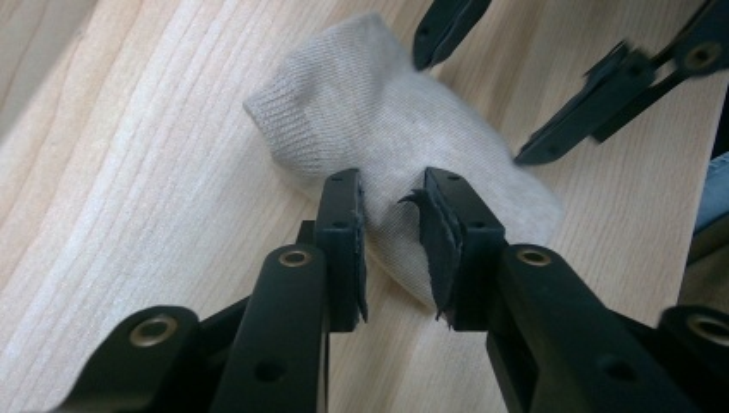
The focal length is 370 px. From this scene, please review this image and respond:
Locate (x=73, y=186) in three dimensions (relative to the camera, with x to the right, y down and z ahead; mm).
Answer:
(-97, -7, 123)

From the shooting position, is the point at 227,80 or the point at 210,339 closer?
the point at 210,339

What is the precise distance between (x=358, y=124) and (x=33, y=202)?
113mm

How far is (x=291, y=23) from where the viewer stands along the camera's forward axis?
0.463ft

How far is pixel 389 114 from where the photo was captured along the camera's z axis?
91 millimetres

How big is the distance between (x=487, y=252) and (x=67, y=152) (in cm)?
13.8

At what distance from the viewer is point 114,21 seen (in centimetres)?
13.6

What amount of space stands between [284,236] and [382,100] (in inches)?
2.31

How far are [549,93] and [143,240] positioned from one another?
15.6 cm

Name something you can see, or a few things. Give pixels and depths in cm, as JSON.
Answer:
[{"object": "folded grey sock", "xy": [387, 147], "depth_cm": 9.1}]

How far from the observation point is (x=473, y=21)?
114mm

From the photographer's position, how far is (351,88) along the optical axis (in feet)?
0.287

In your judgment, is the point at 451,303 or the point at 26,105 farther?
the point at 26,105

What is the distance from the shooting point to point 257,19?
14.0 cm

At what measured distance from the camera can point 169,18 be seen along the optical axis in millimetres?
138

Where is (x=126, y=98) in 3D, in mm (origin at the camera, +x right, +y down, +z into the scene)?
(-84, -38, 130)

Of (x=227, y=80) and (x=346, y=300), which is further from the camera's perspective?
(x=227, y=80)

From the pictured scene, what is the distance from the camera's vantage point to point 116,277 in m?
0.119
